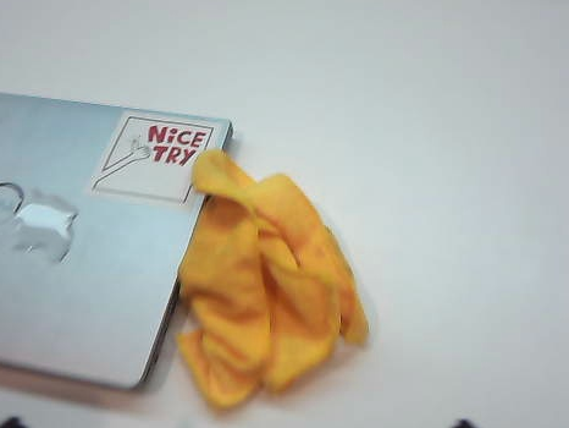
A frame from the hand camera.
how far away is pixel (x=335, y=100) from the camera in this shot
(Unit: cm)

49.7 cm

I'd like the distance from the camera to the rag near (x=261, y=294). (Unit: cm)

36.0 cm

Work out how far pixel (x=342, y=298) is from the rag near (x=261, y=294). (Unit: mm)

52 mm

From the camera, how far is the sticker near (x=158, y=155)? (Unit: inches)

17.8 in

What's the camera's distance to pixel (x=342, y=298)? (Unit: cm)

35.7 cm

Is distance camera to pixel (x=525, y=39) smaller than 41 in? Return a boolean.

True

